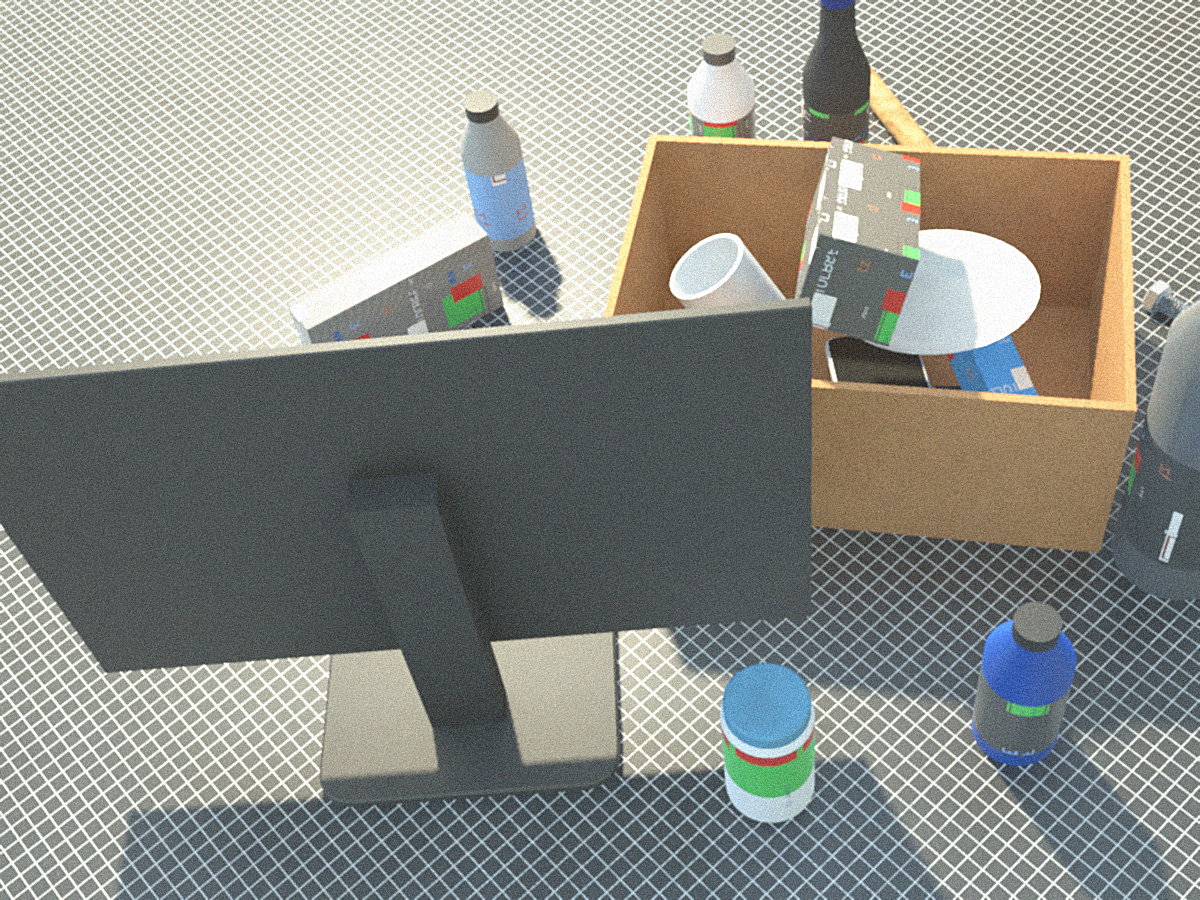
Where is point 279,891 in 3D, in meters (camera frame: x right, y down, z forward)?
(-0.224, 0.309, 1.065)

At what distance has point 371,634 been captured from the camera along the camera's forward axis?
1.07 metres

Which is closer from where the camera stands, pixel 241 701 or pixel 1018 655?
pixel 1018 655

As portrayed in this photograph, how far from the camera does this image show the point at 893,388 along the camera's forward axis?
3.502ft

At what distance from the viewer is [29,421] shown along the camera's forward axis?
34.53 inches

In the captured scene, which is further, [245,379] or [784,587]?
[784,587]

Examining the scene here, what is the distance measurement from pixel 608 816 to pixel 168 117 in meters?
0.94

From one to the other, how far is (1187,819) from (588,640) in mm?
437

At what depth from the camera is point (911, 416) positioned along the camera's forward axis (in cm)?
108.1

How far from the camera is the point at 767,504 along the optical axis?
960mm

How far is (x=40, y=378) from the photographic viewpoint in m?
0.85

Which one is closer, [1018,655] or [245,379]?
[245,379]

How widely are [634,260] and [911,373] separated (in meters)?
0.25

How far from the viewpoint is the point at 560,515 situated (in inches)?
37.92

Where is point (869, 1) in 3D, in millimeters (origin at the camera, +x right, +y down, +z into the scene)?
(286, -476, 1618)

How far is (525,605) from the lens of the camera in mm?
1044

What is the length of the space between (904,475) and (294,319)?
0.53 metres
